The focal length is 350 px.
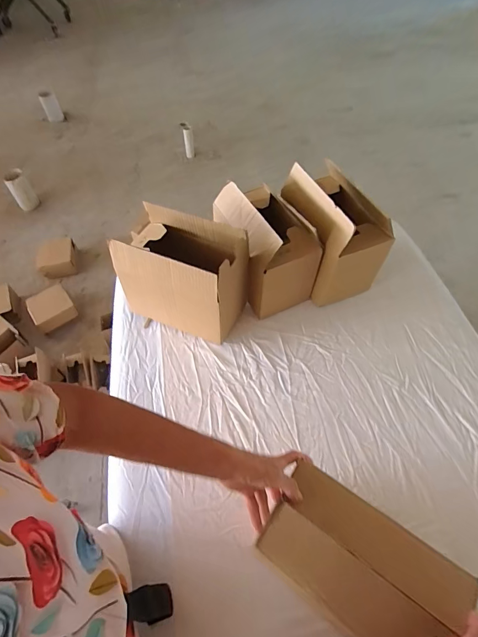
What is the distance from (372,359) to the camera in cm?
76.5

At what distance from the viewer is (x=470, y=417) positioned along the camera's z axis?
69.0 centimetres

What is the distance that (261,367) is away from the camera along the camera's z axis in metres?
0.752

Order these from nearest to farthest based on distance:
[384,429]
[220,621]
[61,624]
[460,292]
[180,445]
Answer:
[61,624] → [180,445] → [220,621] → [384,429] → [460,292]

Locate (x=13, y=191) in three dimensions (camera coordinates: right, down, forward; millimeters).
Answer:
(-1313, -737, 1988)

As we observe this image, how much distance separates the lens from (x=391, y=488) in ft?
2.031

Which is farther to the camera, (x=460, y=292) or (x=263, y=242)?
(x=460, y=292)

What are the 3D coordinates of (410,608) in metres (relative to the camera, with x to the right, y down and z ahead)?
(0.183, 0.313, 0.389)

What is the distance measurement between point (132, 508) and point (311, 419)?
360mm

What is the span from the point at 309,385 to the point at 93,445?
47.3 cm

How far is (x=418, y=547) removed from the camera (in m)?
0.428

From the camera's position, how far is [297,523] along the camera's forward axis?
42.7 cm

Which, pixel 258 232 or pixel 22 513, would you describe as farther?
pixel 258 232

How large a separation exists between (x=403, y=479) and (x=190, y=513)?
371 mm

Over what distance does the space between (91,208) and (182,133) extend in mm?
895

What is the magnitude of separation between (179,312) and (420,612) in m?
0.565

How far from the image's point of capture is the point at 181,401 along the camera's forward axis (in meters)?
0.702

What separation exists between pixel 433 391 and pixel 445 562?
359 mm

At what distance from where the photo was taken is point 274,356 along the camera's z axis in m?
0.765

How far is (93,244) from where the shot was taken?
1923mm

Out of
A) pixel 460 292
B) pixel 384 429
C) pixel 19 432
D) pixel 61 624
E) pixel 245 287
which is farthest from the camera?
pixel 460 292

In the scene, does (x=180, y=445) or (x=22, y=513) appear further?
(x=180, y=445)

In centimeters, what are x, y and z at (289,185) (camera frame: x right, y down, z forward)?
(10.5, -28.4, 77.7)
